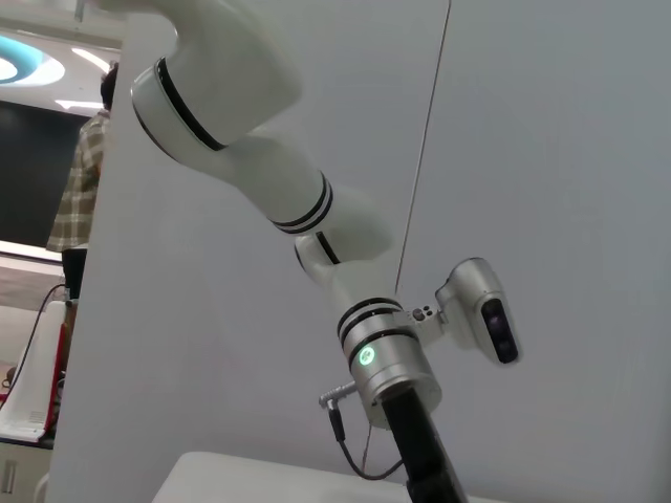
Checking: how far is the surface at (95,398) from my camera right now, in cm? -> Depth: 74.8 cm.
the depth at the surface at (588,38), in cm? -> Estimated at 74.1 cm.
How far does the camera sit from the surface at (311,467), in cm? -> The camera is 75.9 cm from the surface at (311,467).
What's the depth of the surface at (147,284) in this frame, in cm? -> Depth: 74.3 cm.
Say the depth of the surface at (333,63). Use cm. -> It's about 73.5 cm away.
